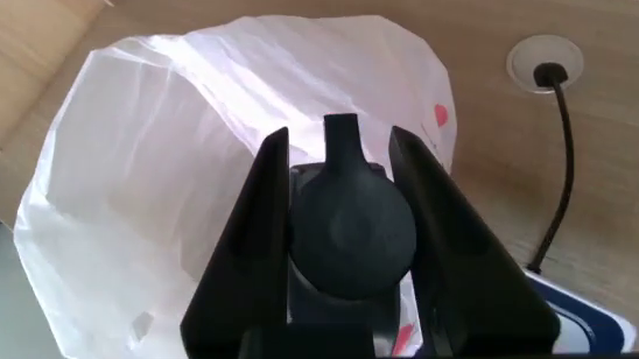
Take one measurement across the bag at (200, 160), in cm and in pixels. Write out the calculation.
Real size ≈ 32.1 cm
Opposite edges: (30, 282), (393, 23)
Apparent size = √((393 - 30)² + (282 - 23)²) = 446 px
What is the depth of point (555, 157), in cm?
29.4
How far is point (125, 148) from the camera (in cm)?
32.1
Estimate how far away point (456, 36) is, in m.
0.372
